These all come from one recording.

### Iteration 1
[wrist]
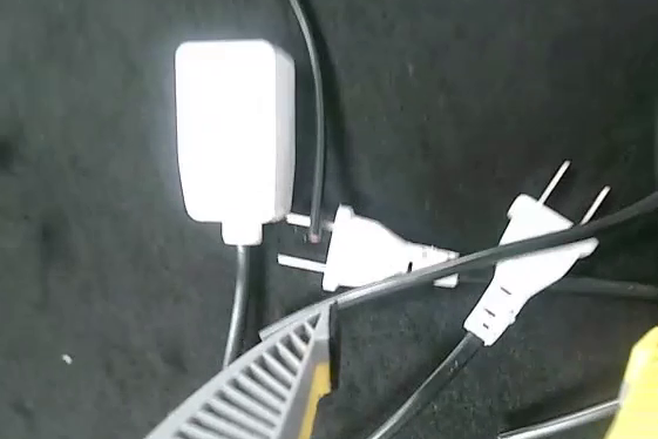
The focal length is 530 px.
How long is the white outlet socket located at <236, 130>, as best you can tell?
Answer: 5.7cm
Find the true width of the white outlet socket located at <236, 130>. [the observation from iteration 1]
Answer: 3.3cm

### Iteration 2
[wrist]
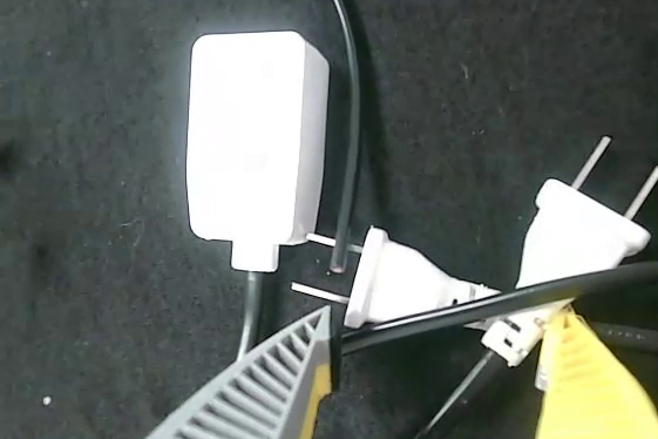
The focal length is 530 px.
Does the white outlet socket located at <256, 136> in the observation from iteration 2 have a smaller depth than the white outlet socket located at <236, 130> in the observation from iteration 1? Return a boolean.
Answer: true
